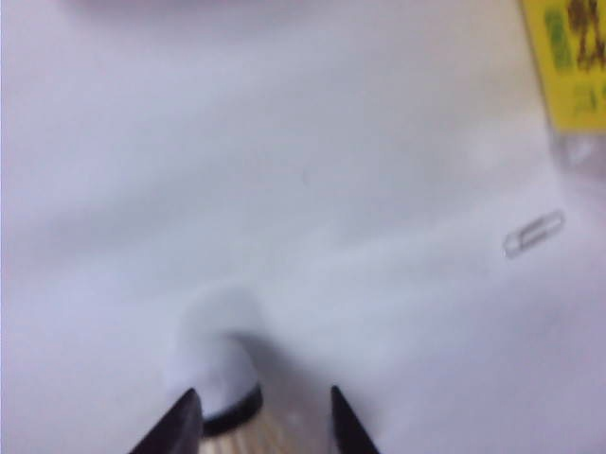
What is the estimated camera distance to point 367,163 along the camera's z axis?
0.472 feet

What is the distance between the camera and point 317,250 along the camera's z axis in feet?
0.48

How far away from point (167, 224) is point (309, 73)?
0.06m

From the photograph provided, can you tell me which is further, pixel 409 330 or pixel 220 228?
pixel 409 330

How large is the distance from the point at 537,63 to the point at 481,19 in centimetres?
2.7

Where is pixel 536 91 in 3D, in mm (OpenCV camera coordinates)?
(82, -48, 155)

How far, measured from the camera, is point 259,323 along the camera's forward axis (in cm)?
14.5

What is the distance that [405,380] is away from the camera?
16.6 cm

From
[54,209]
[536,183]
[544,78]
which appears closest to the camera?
[54,209]

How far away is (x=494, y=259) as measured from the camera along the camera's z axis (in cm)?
16.6

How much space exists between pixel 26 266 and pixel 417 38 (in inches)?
5.38

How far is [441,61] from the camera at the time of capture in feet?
0.47

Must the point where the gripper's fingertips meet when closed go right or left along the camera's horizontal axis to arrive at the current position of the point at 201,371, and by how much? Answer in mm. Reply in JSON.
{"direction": "left", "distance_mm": 26}

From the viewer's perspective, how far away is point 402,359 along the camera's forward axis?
164 mm

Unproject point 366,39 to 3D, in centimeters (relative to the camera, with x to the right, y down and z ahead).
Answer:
(1.8, -5.8, 13.5)

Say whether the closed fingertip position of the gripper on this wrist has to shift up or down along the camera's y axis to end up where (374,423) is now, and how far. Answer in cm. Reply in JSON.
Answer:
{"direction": "down", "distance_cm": 3.9}

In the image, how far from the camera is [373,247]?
0.15 meters

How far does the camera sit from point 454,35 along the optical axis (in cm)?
14.3

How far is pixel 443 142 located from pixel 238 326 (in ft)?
0.31

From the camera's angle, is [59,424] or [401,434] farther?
[401,434]

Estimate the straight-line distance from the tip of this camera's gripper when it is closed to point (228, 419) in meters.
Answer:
0.05

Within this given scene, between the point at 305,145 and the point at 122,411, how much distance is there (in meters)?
0.10

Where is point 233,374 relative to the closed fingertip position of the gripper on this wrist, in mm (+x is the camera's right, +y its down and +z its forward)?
(-15, 11, 45)

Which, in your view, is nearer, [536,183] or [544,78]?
[544,78]

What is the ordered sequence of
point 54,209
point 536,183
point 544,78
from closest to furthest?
point 54,209, point 544,78, point 536,183

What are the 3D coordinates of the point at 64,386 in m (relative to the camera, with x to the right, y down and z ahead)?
(-0.074, 0.049, 0.132)
